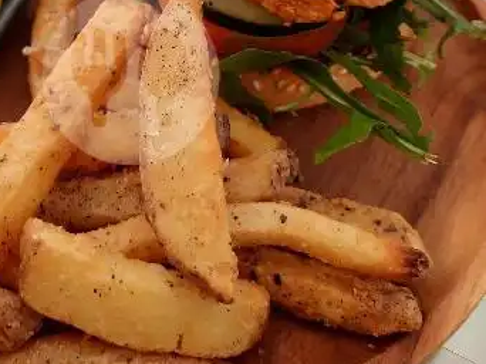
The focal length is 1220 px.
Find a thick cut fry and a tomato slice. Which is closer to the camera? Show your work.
Thick cut fry: pixel (283, 235), depth ≈ 31.7 cm
Tomato slice: pixel (249, 40), depth ≈ 38.5 cm
Depths: 31.7 < 38.5
Answer: thick cut fry
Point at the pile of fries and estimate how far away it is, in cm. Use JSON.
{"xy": [120, 228], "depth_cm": 31.9}
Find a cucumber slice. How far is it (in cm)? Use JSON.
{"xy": [230, 2], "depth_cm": 38.2}
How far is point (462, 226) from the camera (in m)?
0.365
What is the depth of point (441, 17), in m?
0.414
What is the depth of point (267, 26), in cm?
38.3
